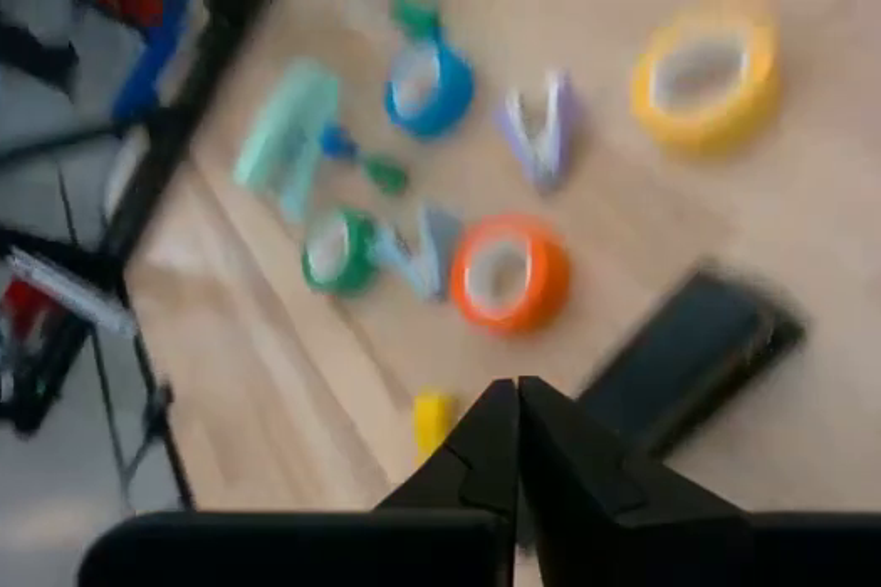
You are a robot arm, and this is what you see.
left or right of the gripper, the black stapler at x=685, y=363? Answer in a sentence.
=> In the photo, the black stapler at x=685, y=363 is found to the right of the gripper.
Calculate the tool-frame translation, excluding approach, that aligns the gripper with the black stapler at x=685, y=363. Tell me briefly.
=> Move 69 millimeters right and 31 millimeters down.
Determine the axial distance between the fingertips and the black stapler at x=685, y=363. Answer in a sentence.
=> The forward distance from the fingertips along the tool axis to the black stapler at x=685, y=363 is 78 millimeters.
